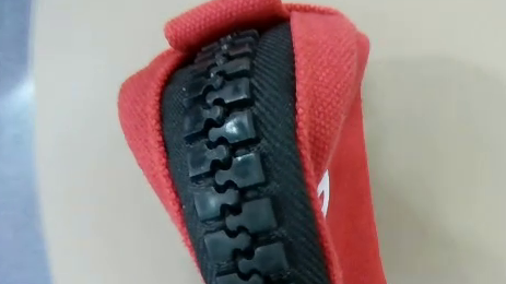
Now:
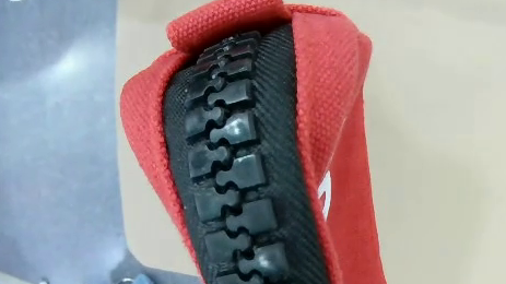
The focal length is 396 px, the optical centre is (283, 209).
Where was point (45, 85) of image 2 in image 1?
[3, 115]
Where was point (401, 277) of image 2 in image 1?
out of view
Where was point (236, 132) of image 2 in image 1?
moved
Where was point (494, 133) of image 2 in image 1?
out of view
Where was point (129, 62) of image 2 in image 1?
[54, 79]
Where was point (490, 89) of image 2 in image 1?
out of view
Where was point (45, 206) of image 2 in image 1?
[7, 249]
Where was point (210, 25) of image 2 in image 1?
on the gripper
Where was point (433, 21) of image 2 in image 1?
out of view
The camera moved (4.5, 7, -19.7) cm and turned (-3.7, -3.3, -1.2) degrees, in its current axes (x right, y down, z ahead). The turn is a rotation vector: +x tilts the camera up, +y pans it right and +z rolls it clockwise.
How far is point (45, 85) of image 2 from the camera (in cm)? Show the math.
Same point in image 1: (3, 115)
Lens distortion: too large to triangulate
Estimated depth: about 146.9 cm
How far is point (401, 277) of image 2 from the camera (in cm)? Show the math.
Same point in image 1: out of view, so can't triangulate
Estimated depth: about 44.1 cm
